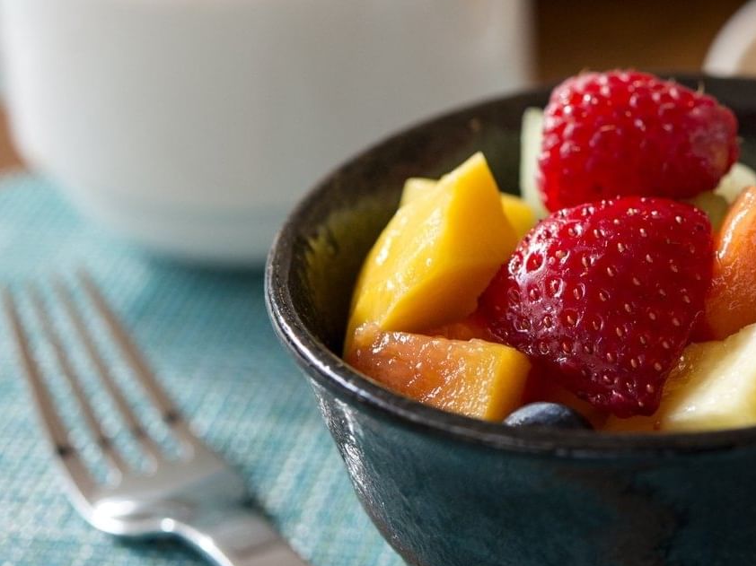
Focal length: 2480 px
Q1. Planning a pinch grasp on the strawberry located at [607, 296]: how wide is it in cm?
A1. 3.0 cm.

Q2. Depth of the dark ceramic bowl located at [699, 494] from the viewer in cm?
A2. 31.2 cm.

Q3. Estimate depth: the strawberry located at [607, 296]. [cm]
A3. 33.2 cm.

